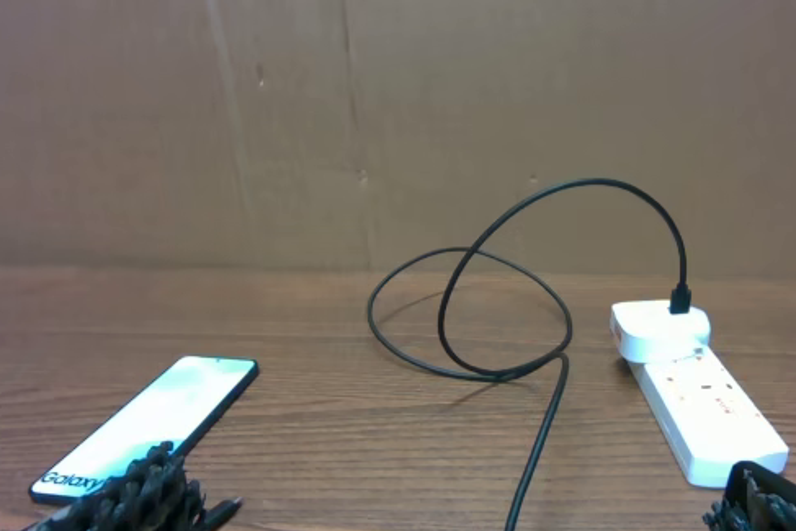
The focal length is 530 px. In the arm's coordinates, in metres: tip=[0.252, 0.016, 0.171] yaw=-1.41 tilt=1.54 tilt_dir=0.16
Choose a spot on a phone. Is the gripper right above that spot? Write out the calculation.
Phone: pixel (172, 410)
Where the gripper would land: below the image
Offset right in the image ≈ -0.226 m
Offset up in the image ≈ 0.242 m
Image right, in the arm's axes = (cos(yaw), sin(yaw)) = (cos(-1.41), sin(-1.41)) = (0.160, -0.987)
Image up, in the arm's axes = (-sin(yaw), cos(yaw)) = (0.987, 0.160)
Move = offset right × image right + offset up × image up = -0.226 × (0.160, -0.987) + 0.242 × (0.987, 0.160) = (0.203, 0.262) m
Target = tip + move = (0.252, 0.016) + (0.203, 0.262) = (0.455, 0.278) m
Length of the move = √(0.203² + 0.262²) = 0.331 m
Lined up (within 0.02 m)? 0.331 ≥ 0.02, so no
